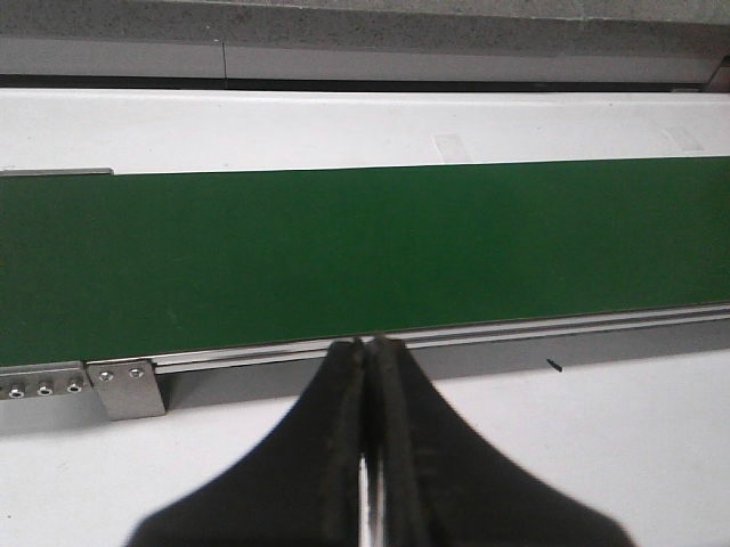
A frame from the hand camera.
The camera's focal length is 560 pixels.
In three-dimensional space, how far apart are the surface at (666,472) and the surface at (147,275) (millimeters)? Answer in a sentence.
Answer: The Euclidean distance from the surface at (666,472) to the surface at (147,275) measures 362 millimeters.
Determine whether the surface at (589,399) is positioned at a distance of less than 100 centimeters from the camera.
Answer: yes
